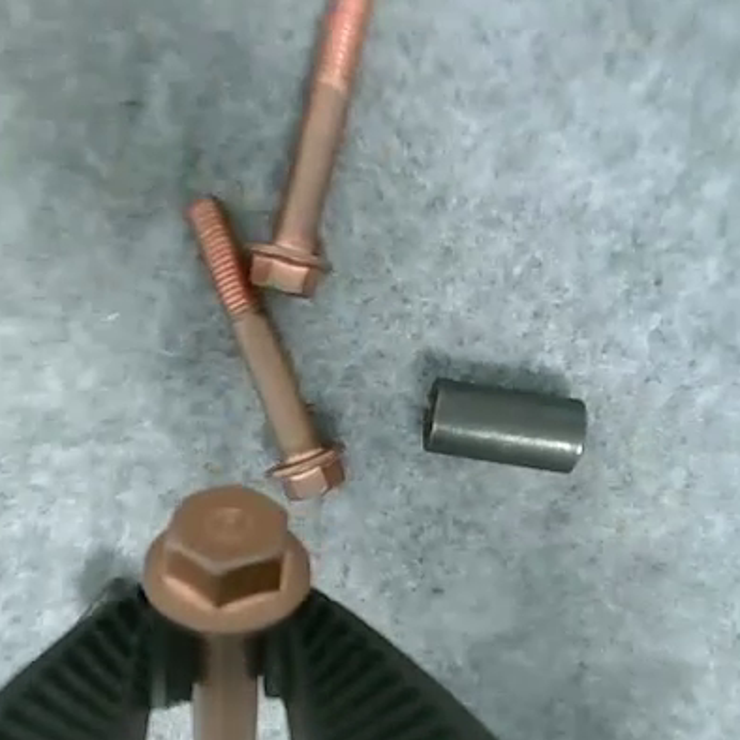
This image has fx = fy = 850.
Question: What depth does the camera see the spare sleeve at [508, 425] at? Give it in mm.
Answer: I'd estimate 178 mm.

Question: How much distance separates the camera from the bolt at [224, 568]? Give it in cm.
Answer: Maybe 11.0 cm.

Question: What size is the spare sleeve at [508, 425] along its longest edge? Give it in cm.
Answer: About 3.3 cm.

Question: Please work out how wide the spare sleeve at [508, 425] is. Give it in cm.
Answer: It's about 1.6 cm across.

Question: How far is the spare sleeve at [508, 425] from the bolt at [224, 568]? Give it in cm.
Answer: Roughly 9.1 cm.

